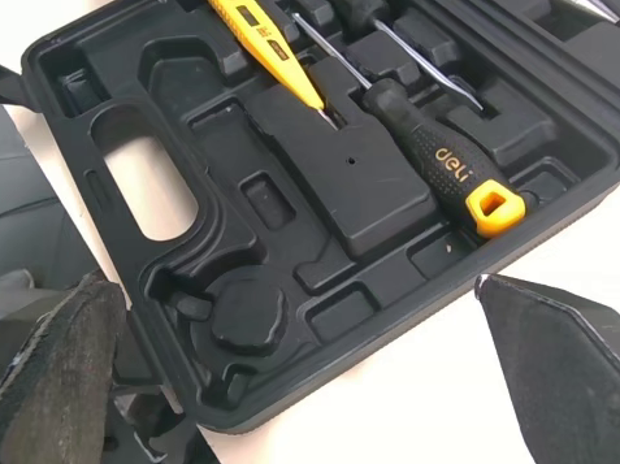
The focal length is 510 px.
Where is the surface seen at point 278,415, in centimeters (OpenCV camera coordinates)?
(-1.2, 6.6, 18.2)

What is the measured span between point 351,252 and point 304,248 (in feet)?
0.06

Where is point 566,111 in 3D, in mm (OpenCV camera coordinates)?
(100, -47, 209)

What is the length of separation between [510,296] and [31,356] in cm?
7.8

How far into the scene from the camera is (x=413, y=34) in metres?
0.24

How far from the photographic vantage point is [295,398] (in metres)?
0.17

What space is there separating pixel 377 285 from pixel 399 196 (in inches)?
1.41

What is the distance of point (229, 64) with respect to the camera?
250mm

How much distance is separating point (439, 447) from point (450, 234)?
3.08 inches

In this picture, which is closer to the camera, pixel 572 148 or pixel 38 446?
pixel 38 446

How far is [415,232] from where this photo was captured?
20.4 centimetres

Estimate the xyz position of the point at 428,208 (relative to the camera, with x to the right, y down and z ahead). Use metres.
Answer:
(0.046, -0.009, 0.204)

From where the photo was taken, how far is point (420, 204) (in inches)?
7.99

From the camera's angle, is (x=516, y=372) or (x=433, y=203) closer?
(x=516, y=372)

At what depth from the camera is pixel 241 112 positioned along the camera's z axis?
24.8 cm

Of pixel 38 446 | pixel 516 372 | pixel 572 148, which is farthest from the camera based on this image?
pixel 572 148

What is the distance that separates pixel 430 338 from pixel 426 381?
16mm

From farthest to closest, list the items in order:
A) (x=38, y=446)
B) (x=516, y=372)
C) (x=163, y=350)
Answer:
(x=163, y=350) → (x=516, y=372) → (x=38, y=446)

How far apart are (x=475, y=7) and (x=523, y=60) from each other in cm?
3.9

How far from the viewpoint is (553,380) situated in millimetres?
80

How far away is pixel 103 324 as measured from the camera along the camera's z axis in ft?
0.29

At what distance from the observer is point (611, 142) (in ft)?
0.65
